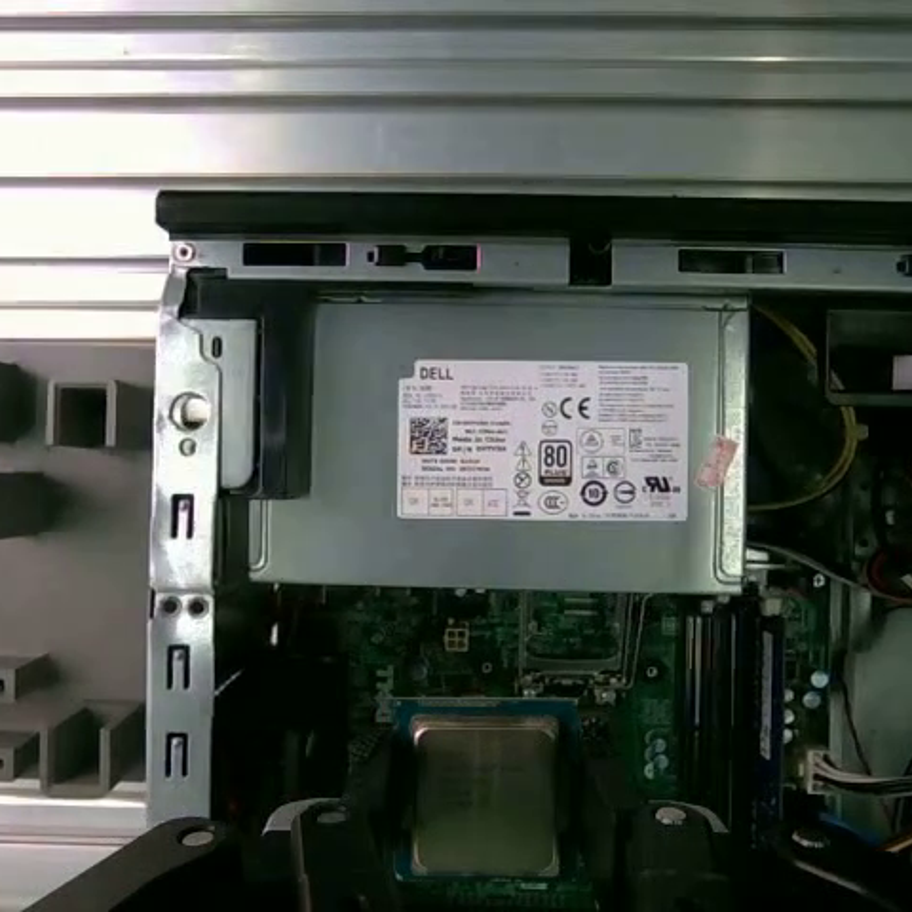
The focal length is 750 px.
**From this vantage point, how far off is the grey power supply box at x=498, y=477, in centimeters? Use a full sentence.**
The grey power supply box at x=498, y=477 has a depth from the camera of 20.2 cm.

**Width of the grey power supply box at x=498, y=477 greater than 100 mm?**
nope

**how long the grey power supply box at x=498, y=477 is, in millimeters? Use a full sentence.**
The longest side of the grey power supply box at x=498, y=477 is approximately 115 mm.

